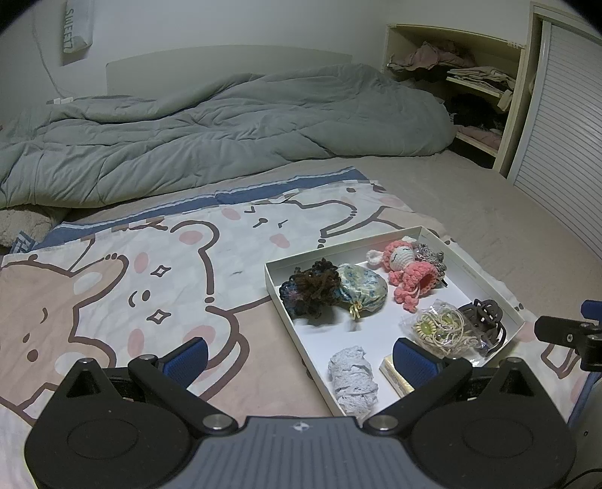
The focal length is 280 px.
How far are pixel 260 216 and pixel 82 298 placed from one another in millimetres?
385

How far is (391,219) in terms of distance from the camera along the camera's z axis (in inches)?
22.56

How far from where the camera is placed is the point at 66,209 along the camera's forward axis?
1.855 ft

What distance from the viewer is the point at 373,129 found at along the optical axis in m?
0.89

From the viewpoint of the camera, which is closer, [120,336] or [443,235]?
[120,336]

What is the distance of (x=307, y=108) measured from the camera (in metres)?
0.87

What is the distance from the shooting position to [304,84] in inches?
37.02

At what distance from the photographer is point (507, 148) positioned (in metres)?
0.82

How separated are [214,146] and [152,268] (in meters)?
0.43

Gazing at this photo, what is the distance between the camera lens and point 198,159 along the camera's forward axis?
0.68 metres

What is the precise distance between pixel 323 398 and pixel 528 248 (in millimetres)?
700

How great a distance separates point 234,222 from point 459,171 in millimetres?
873

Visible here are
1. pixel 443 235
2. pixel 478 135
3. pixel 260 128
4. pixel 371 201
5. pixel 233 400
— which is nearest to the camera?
pixel 233 400

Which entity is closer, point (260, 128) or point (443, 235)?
point (443, 235)

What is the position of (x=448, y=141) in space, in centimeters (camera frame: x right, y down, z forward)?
(65.6, -59.2, 101.8)

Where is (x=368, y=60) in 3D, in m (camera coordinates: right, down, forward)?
(0.372, -1.172, 1.170)

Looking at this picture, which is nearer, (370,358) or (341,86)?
(370,358)

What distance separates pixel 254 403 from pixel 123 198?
0.63 meters

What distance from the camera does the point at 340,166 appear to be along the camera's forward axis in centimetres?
81.4

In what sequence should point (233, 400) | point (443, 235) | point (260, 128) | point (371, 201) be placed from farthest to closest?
point (260, 128) → point (371, 201) → point (443, 235) → point (233, 400)

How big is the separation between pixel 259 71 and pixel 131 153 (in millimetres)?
756

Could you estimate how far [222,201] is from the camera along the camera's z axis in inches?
24.09

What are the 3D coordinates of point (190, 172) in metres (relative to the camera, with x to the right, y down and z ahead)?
(-0.295, -0.274, 0.678)
